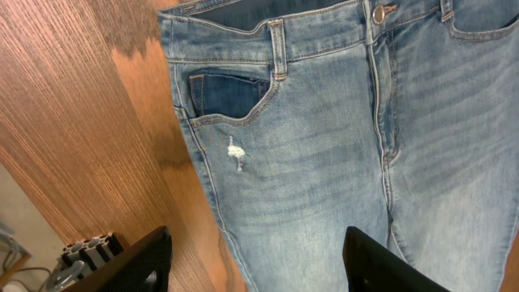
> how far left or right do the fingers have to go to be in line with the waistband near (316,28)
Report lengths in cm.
About 5.4cm right.
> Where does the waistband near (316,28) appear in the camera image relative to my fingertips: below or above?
In the camera image, the waistband near (316,28) is above the fingertips.
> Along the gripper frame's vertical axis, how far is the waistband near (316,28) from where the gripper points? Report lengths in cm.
You'd move 6.3cm up.
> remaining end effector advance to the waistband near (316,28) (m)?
Approx. 0.205m.
